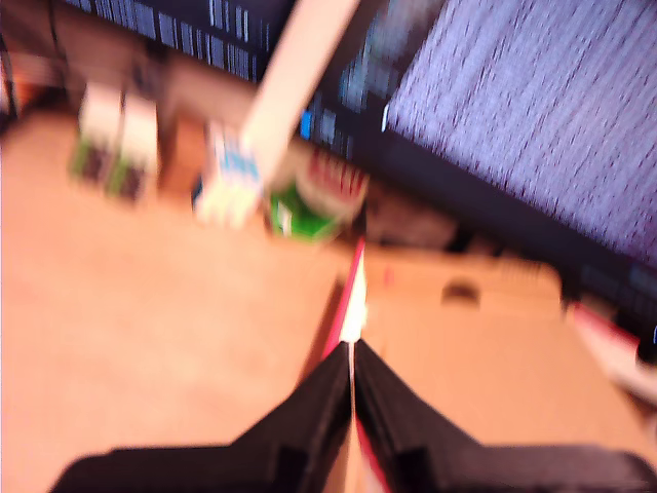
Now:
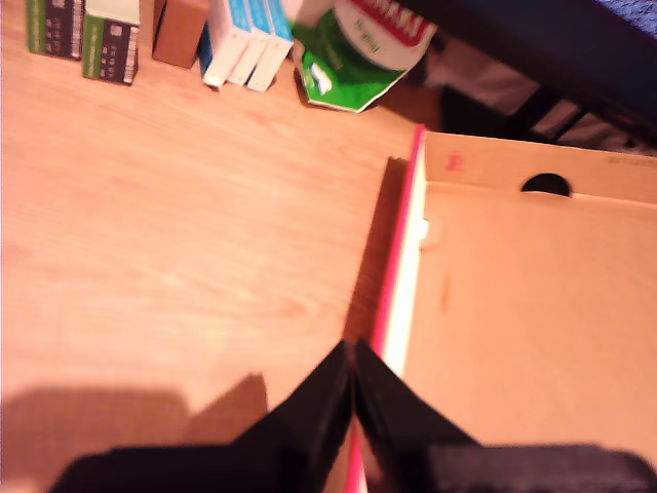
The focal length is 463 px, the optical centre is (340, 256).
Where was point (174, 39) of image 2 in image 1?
[174, 185]
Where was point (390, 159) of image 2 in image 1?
[337, 280]
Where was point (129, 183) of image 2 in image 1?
[132, 270]
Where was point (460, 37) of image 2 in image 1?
[384, 187]
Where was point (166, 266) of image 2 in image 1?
[157, 325]
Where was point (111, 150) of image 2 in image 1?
[120, 249]
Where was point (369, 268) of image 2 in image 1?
[323, 346]
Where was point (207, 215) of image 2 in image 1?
[191, 296]
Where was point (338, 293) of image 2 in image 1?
[297, 360]
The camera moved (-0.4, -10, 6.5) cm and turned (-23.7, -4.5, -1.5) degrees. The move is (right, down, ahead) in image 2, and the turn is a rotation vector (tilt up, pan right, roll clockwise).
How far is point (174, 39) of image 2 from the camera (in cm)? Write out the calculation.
In image 1: (174, 185)
Lens distortion: small
Without the rotation = (174, 185) rotated by (23.7, 4.5, 1.5) degrees = (195, -38)
Shift in y = -38 - 39 = -77 px
Pixels from centre = -38 - 256 = -294 px
Depth = (focal length · move down - pixels from centre · move ahead) / shift = (463 · (-10) - (-294) · 6.5) / (-77) = (-4630 - (-1911)) / (-77) = -2719 / (-77) = 35.3 cm
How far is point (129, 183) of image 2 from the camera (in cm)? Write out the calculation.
In image 1: (132, 270)
Lens distortion: small
Without the rotation = (132, 270) rotated by (23.7, 4.5, 1.5) degrees = (163, 67)
Shift in y = 67 - 183 = -116 px
Pixels from centre = 67 - 256 = -189 px
Depth = (focal length · move down - pixels from centre · move ahead) / shift = (463 · (-10) - (-189) · 6.5) / (-116) = (-4630 - (-1228.5)) / (-116) = -3401.5 / (-116) = 29.3 cm
